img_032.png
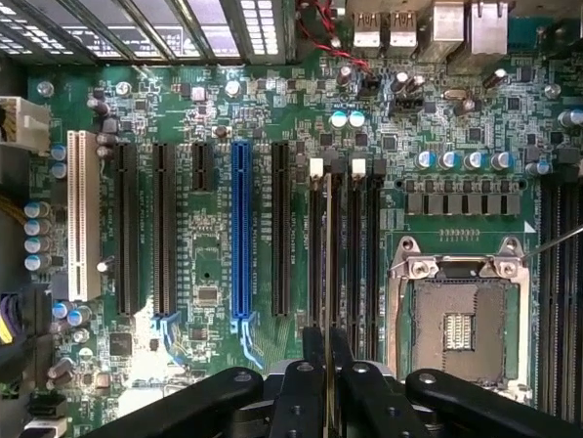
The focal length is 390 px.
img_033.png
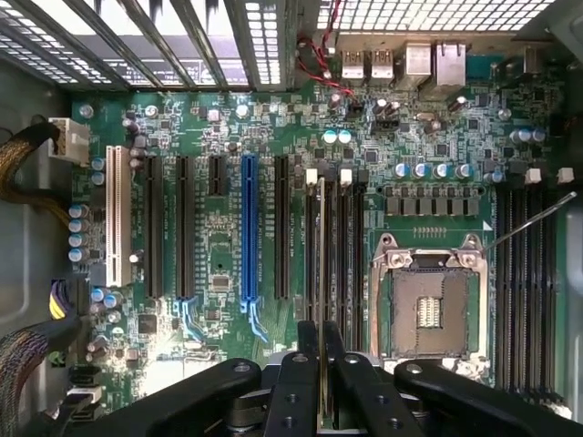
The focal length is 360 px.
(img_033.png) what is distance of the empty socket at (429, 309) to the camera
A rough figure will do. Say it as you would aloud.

twenty-three centimetres

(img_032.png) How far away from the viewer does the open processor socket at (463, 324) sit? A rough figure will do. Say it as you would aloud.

twenty centimetres

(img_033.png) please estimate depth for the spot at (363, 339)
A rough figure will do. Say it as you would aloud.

twenty-three centimetres

